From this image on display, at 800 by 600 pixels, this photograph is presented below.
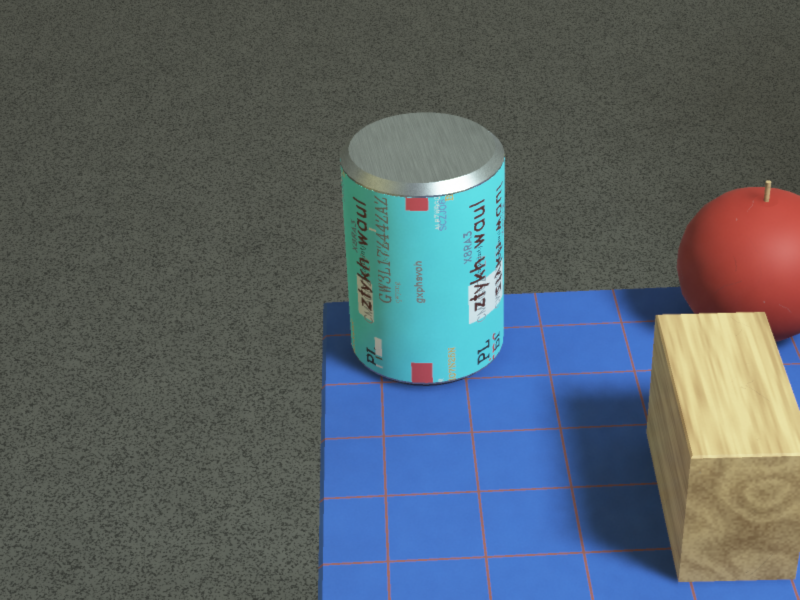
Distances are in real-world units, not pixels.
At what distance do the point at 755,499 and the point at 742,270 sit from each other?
146mm

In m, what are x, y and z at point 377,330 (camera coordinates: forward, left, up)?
(0.695, 0.010, -0.014)

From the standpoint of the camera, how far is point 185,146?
2.81 meters

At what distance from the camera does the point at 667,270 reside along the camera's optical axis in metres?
2.41

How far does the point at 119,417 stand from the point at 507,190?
2.776ft

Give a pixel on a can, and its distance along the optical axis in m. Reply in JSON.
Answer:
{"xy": [424, 246], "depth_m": 0.660}

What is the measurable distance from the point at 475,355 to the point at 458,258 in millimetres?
58

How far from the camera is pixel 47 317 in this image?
2355 millimetres

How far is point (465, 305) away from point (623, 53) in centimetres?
248.1

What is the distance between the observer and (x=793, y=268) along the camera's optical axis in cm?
68.4

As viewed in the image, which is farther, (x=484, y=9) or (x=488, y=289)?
(x=484, y=9)

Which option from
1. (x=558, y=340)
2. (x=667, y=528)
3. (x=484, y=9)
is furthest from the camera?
(x=484, y=9)

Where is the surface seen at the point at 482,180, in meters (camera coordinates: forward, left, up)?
(0.654, -0.036, 0.052)

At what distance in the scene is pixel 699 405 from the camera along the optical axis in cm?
58.5

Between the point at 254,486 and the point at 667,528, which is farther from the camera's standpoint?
the point at 254,486

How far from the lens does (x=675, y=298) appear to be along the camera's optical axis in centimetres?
76.2

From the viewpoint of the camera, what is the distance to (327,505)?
0.64 meters

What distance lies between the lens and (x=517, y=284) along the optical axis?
238.9cm
